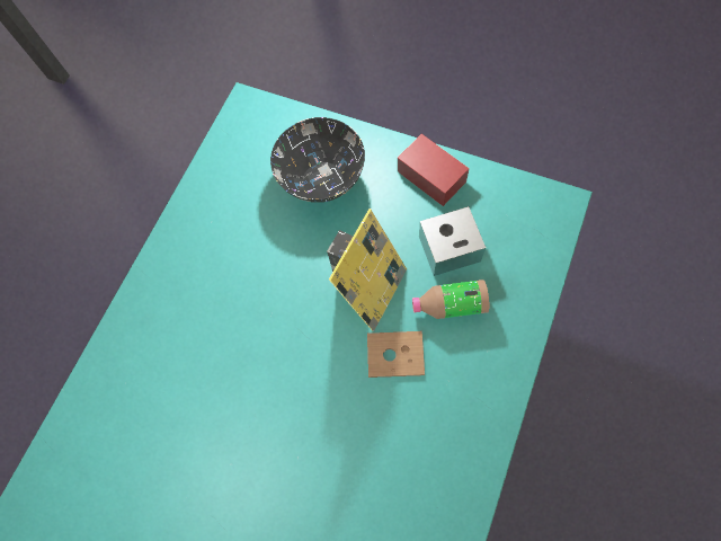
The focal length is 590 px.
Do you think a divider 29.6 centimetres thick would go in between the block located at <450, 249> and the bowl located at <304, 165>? No
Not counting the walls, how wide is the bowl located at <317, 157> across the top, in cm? 20.0
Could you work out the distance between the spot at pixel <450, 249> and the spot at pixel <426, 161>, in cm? 21.9
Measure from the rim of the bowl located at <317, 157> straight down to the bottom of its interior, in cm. 9.7
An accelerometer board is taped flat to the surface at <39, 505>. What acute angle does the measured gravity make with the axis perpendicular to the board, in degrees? 0
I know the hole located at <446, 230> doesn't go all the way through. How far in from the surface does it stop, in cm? 3.7
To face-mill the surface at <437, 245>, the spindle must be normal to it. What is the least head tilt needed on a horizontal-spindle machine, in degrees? 89
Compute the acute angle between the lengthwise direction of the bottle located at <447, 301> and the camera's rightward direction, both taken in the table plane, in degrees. 7
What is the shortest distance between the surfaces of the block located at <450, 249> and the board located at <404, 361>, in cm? 12.5
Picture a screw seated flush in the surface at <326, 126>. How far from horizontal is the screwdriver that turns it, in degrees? 21
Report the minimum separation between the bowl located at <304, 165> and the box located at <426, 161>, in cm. 7.7
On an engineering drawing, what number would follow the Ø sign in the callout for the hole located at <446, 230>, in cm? 2.9
